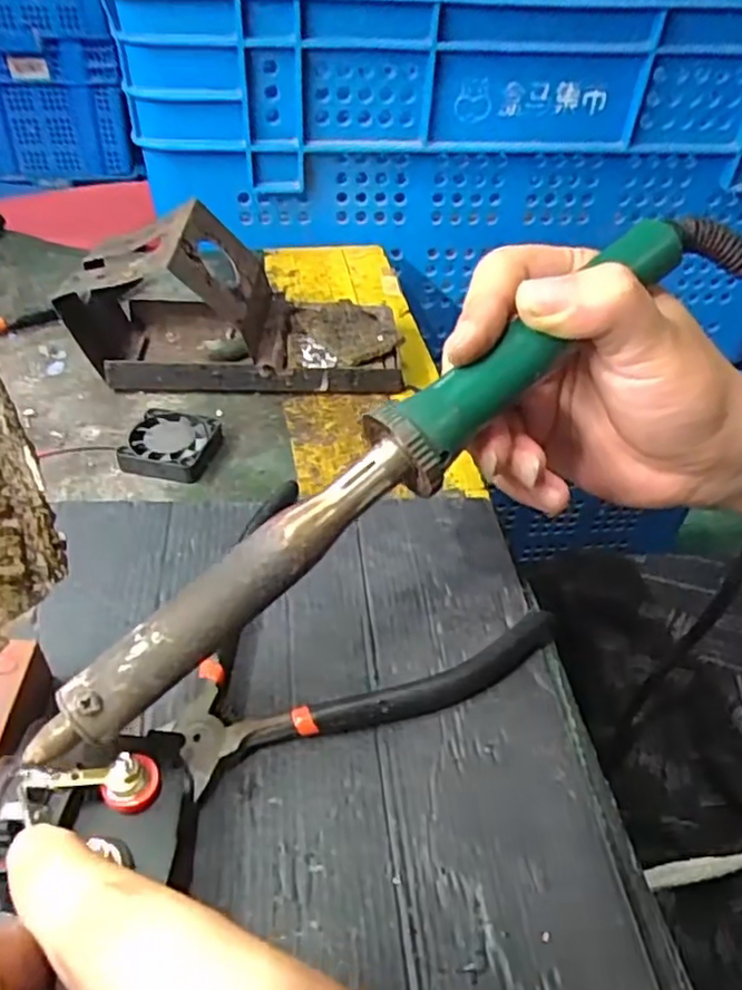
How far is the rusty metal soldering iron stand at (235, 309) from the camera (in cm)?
40.3
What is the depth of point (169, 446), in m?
0.356
